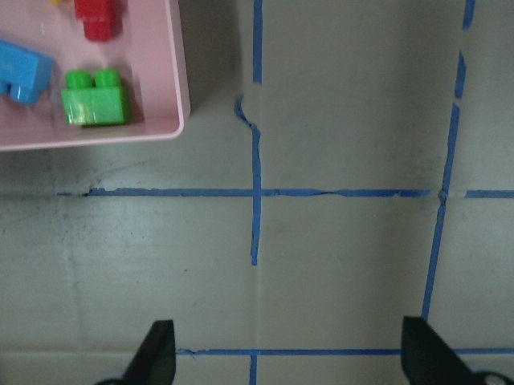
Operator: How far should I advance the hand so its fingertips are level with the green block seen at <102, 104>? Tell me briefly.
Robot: Still 25.8cm.
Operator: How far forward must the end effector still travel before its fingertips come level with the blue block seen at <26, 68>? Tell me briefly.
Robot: About 25.0cm.
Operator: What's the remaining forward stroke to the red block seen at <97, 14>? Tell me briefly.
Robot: The red block seen at <97, 14>: 24.3cm.
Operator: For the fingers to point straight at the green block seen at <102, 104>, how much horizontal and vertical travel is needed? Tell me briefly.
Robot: That's 18.3cm to the left and 13.1cm up.
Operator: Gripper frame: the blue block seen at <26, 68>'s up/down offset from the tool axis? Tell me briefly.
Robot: That's 16.8cm up, gripper frame.
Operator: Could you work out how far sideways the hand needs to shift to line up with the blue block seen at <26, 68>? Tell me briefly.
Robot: Close to 26.0cm to the left.
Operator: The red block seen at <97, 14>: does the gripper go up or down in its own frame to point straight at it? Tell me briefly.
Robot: You'd move up.
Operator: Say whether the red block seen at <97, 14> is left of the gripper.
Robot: yep
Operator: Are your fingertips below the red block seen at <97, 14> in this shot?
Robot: Yep.
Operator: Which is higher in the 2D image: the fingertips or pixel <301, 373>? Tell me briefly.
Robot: The fingertips are higher in the 2D image.
